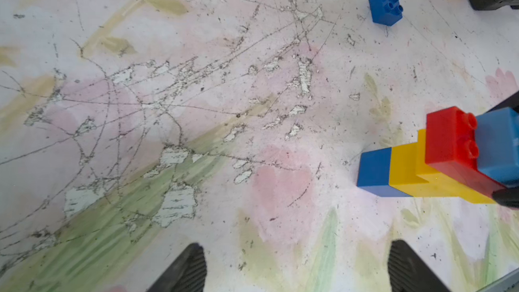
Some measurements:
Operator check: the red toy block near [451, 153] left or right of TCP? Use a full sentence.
The lateral correction needed for the red toy block near [451, 153] is to the right.
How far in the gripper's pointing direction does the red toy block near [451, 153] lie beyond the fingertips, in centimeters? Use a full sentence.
The remaining forward travel before the fingers are even with the red toy block near [451, 153] is 5.7 cm.
